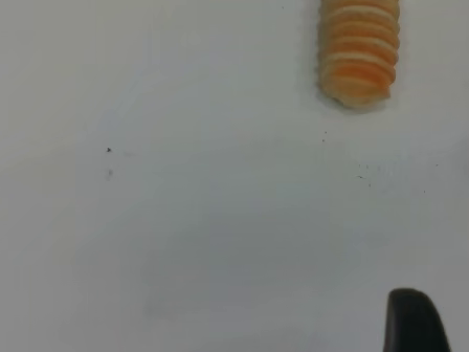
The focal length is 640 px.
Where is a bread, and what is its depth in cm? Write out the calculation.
Pixel: (358, 42)
Edges: (319, 29), (398, 29)
Size in pixels = 398 - 319 = 79 px
Real size ≈ 6.3 cm
Depth = focal length * real size / size in pixels = 640 * 6.3 / 79 = 51.0 cm
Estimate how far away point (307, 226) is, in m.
0.467
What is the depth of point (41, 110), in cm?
51.4
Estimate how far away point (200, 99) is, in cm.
51.9
